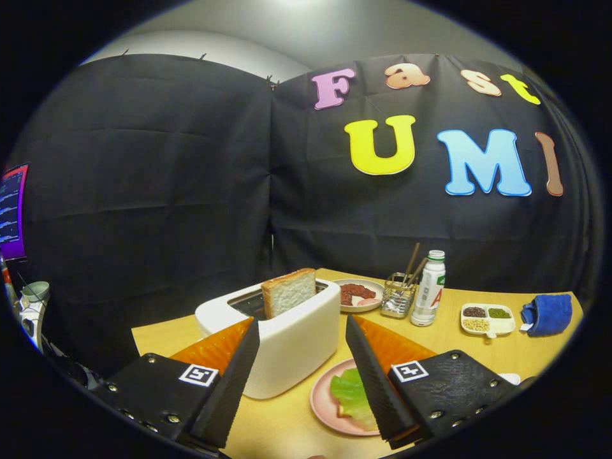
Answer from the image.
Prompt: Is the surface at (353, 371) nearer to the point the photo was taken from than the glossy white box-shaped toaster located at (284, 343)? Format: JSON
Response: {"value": false}

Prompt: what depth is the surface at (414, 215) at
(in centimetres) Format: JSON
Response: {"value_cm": 72.5}

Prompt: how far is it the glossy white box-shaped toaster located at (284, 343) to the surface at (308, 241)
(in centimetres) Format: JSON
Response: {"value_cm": 84.0}

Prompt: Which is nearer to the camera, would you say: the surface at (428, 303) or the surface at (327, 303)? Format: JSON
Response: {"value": "surface at (327, 303)"}

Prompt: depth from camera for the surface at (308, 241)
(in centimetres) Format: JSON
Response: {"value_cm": 104.3}

